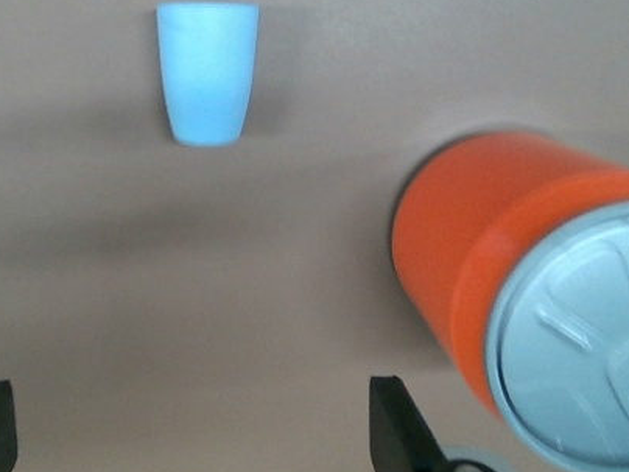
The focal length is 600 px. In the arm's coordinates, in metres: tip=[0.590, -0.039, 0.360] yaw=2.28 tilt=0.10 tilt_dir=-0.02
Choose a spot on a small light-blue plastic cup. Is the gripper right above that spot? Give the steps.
Small light-blue plastic cup: pixel (206, 36)
Going straight down, the gripper lands at: (243, 157)
Gap right in the image ≈ -0.023 m
Gap up in the image ≈ 0.101 m
Image right, in the arm's axes = (cos(yaw), sin(yaw)) = (cos(2.28), sin(2.28)) = (-0.651, 0.759)
Image up, in the arm's axes = (-sin(yaw), cos(yaw)) = (-0.759, -0.651)
Move = gap right · image right + gap up · image up = -0.023 · (-0.651, 0.759) + 0.101 · (-0.759, -0.651) = (-0.062, -0.083) m
Target = tip + move = (0.590, -0.039) + (-0.062, -0.083) = (0.528, -0.122) m
Length of the move = √((-0.062)² + (-0.083)²) = 0.104 m
Lined up (within 0.02 m)? 0.104 ≥ 0.02, so no
